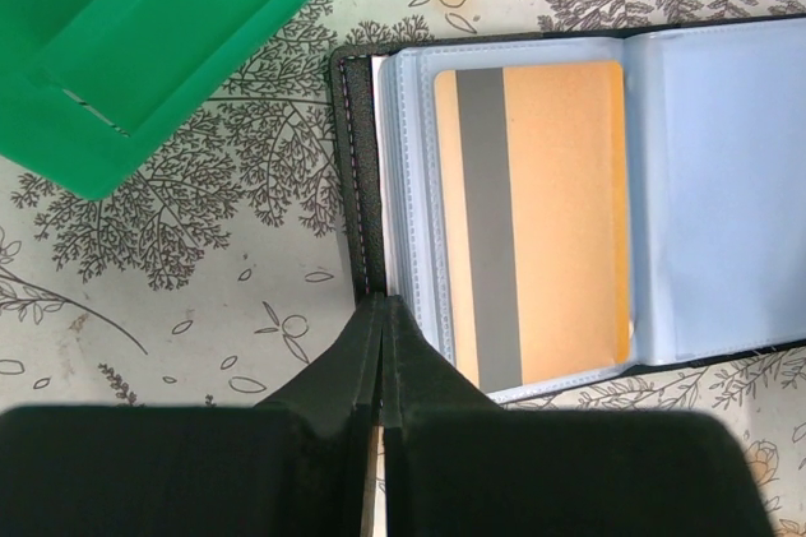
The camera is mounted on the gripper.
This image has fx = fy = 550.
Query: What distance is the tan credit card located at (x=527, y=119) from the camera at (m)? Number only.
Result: 0.142
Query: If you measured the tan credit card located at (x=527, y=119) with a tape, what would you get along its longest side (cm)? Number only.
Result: 8.5
